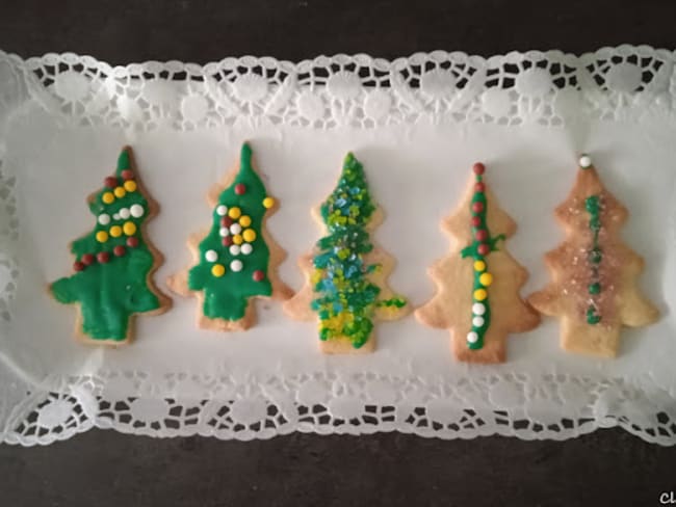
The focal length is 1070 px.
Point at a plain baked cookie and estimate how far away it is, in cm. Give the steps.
Location: (593, 271)
Edge pixels: (585, 155), (597, 354)
Apparent size = sqrt((597 - 585)^2 + (354 - 155)^2) = 199 px
True size ≈ 8.4 cm
Distance from the camera = focal length * true size / apparent size = 1070 * 8.4 / 199 = 45.2 cm
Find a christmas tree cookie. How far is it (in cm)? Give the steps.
Location: (346, 270)
Edge pixels: (344, 351), (351, 154)
Apparent size = sqrt((351 - 344)^2 + (351 - 154)^2) = 197 px
True size ≈ 8.3 cm
Distance from the camera = focal length * true size / apparent size = 1070 * 8.3 / 197 = 45.1 cm
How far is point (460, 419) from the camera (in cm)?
43.4
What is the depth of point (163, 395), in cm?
44.3
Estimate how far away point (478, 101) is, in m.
0.45
